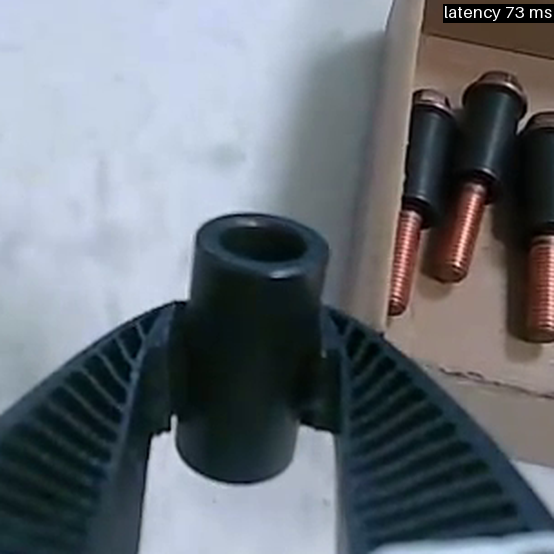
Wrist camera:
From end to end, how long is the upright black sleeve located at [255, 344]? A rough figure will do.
~0.04 m
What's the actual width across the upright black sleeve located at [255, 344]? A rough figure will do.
~0.02 m
